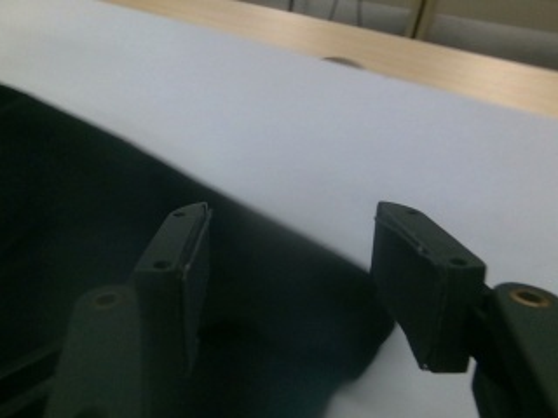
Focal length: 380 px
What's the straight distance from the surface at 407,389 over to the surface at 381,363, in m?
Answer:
0.014 metres
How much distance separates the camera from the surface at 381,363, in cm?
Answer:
16.3 centimetres
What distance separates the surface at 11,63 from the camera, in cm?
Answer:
30.5 centimetres
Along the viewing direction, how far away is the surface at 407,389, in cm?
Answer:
15.8 centimetres
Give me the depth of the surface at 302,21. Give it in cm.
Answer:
38.4 centimetres
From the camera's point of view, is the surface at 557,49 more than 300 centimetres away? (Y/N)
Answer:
N
